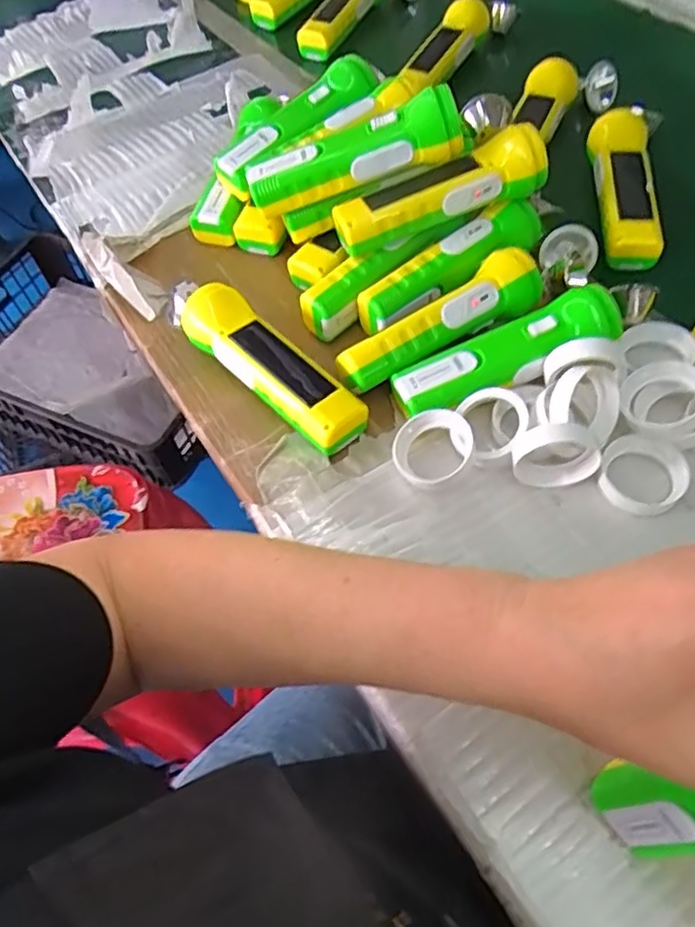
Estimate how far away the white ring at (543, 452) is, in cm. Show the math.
Edges: (511, 456), (601, 456)
Physical span ~ 5.6 cm
Span in the image = 601 - 511 = 90 px
Focal length ~ 660 px
Depth = focal length * physical span / span in the image = 660 * 5.6 / 90 = 41.1 cm
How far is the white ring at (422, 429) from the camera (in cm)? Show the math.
Edges: (391, 449), (474, 449)
Physical span ~ 5.4 cm
Span in the image = 474 - 391 = 83 px
Depth = focal length * physical span / span in the image = 660 * 5.4 / 83 = 42.9 cm
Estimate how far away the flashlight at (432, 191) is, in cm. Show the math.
Edges: (341, 244), (546, 148)
Physical span ~ 16.5 cm
Span in the image = sqrt((546 - 341)**2 + (244 - 148)**2) = 226 px
Depth = focal length * physical span / span in the image = 660 * 16.5 / 226 = 48.2 cm
